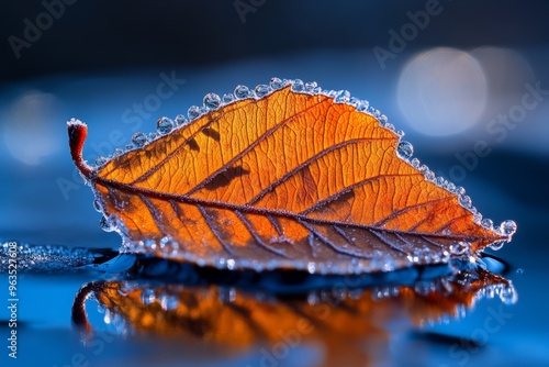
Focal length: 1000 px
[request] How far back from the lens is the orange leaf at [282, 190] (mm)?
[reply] 137
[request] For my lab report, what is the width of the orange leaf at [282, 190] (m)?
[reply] 0.025
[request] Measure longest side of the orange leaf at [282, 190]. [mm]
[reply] 60
